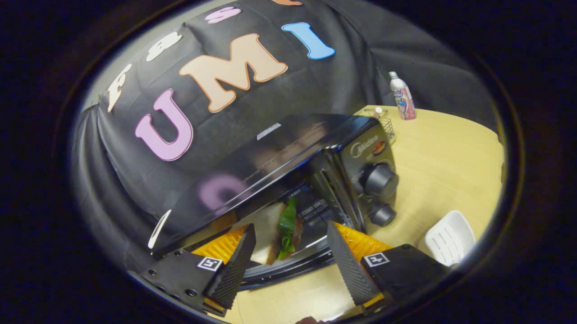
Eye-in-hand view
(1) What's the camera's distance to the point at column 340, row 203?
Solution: 0.134 metres
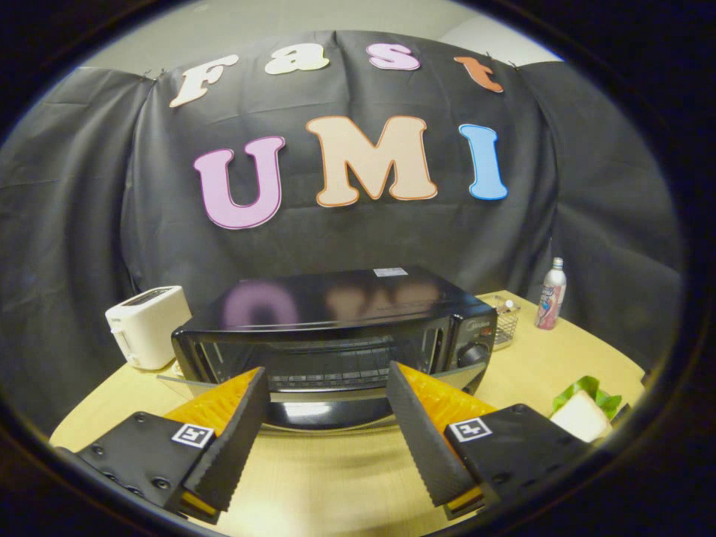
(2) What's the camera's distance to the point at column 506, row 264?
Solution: 0.769 metres
